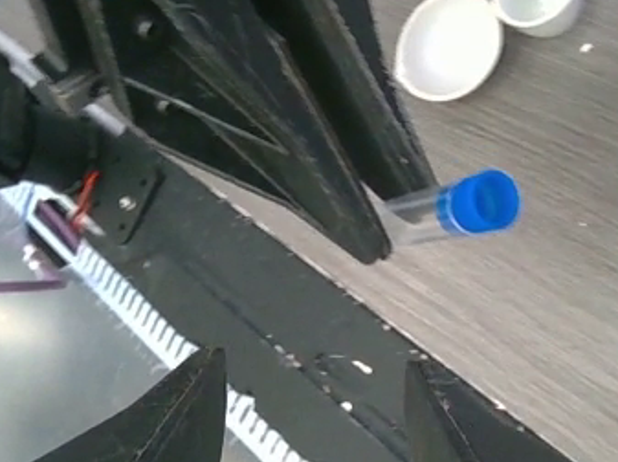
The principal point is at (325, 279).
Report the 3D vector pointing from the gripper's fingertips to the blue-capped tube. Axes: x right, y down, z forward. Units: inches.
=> [1.4, -1.3, 0.0]
